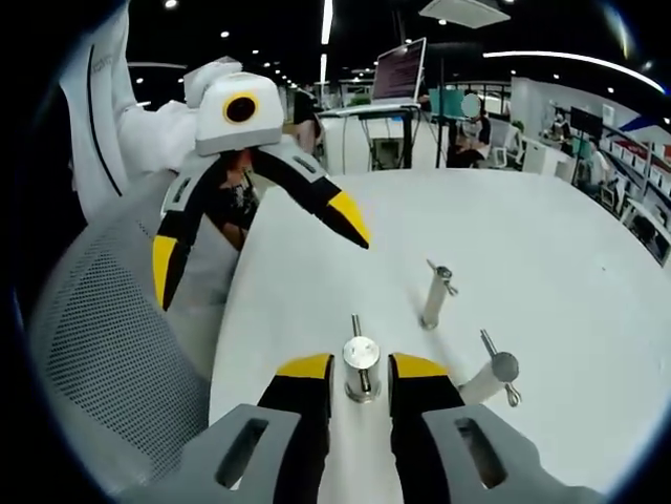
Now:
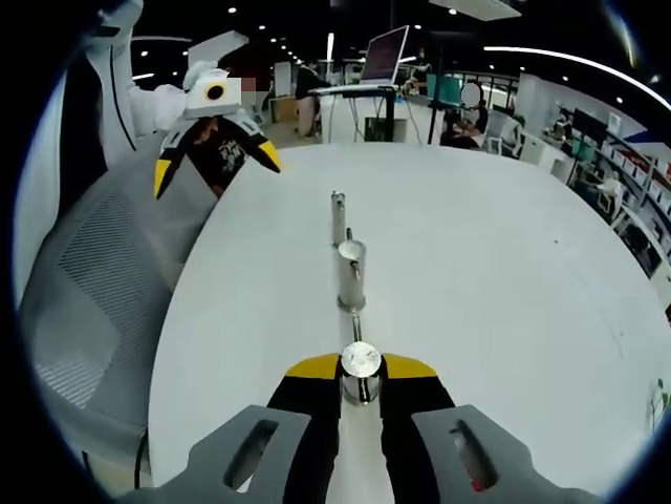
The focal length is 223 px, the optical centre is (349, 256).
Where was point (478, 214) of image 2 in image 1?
[540, 255]
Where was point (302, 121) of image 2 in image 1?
[304, 146]
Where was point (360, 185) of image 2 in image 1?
[416, 231]
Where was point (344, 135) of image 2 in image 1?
[349, 159]
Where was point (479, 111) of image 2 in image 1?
[481, 122]
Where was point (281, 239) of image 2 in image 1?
[348, 324]
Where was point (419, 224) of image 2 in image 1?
[498, 280]
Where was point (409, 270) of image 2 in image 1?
[508, 346]
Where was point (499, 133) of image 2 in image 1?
[503, 143]
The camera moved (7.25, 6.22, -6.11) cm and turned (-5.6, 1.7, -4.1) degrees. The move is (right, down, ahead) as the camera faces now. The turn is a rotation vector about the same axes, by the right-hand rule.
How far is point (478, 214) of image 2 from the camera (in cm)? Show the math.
In image 1: (540, 255)
Lens distortion: too large to triangulate
Depth ≈ 31.2 cm
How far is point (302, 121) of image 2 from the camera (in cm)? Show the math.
In image 1: (304, 146)
Lens distortion: too large to triangulate
Depth ≈ 305.4 cm
